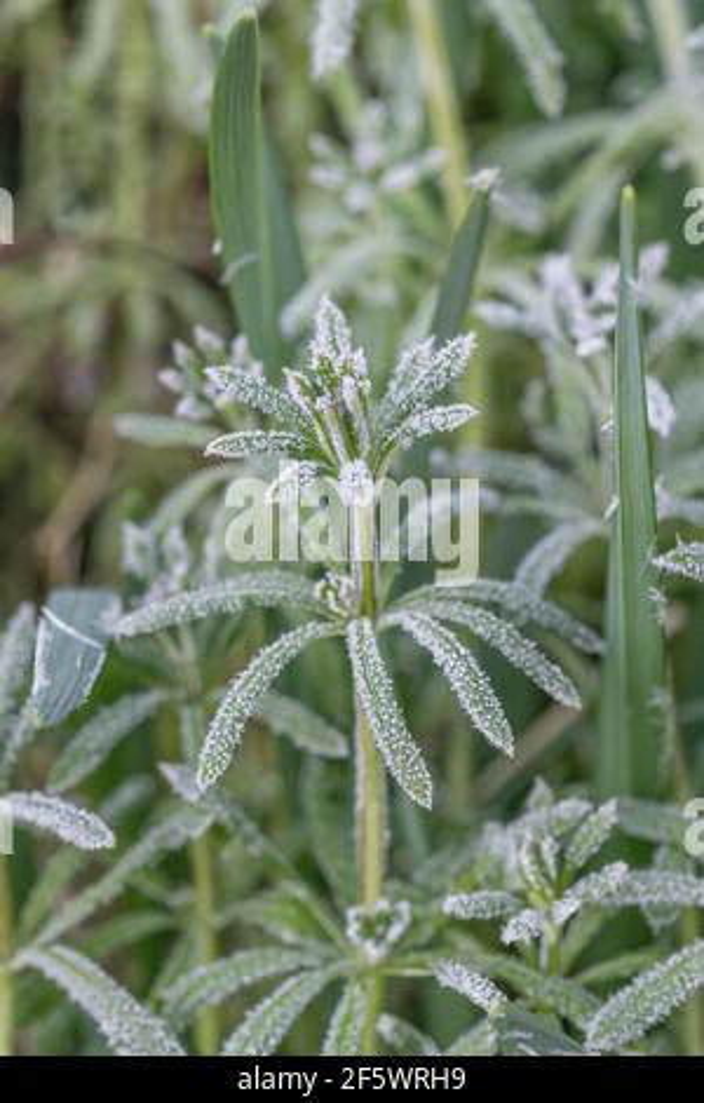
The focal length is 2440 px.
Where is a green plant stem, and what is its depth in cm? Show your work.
Pixel: (369, 766)
Edge pixels: (364, 508), (374, 1052)
Apparent size = sqrt((374 - 364)**2 + (1052 - 508)**2) = 544 px
True size ~ 8.1 cm
Depth = focal length * true size / apparent size = 2440 * 8.1 / 544 = 36.3 cm
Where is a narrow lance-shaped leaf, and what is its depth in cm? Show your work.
Pixel: (632, 569)
Edge pixels: (627, 188), (632, 794)
Apparent size = sqrt((632 - 627)**2 + (794 - 188)**2) = 606 px
True size ~ 9.3 cm
Depth = focal length * true size / apparent size = 2440 * 9.3 / 606 = 37.4 cm
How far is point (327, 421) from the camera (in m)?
0.34
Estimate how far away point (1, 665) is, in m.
0.38
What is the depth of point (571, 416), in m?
0.43
